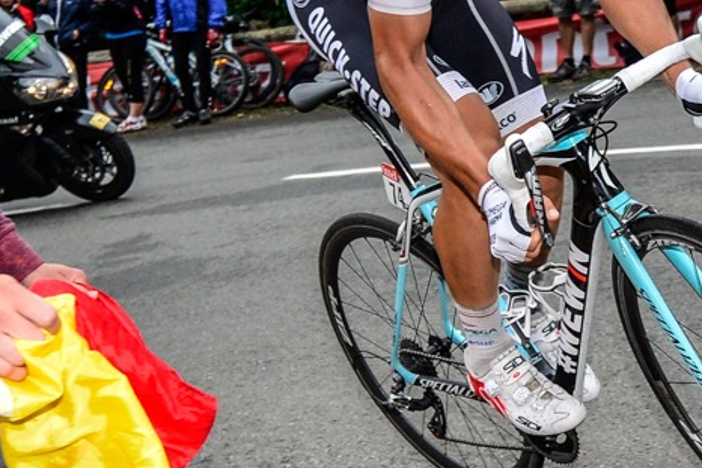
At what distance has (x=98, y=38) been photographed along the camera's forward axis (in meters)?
16.3

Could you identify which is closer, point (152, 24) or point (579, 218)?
point (579, 218)

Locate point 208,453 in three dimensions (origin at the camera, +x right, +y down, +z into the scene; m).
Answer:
(-0.49, 0.75, 5.04)

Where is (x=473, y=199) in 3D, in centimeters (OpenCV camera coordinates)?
(32, -9, 388)

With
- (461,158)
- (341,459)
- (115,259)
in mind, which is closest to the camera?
(461,158)

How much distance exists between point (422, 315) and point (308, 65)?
952 millimetres

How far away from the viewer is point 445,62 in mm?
4327

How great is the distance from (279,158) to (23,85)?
7.20 feet

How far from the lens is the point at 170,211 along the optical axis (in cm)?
978

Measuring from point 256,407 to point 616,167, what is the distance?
4.15m

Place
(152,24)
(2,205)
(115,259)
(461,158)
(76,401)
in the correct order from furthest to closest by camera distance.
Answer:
(152,24), (2,205), (115,259), (461,158), (76,401)

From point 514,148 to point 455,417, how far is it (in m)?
1.46

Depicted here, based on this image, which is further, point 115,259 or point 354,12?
point 115,259

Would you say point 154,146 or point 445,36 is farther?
point 154,146

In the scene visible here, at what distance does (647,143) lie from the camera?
9.76 m

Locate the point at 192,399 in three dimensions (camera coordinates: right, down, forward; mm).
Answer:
(-288, 298, 2647)

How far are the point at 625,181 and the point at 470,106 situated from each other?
455cm

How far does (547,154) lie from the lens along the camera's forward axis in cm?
371

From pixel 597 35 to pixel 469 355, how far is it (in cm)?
1133

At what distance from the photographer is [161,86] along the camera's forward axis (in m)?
16.0

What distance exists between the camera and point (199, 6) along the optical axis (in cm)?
1509

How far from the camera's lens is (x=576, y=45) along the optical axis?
50.1 ft

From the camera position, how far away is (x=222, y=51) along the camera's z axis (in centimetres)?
1566
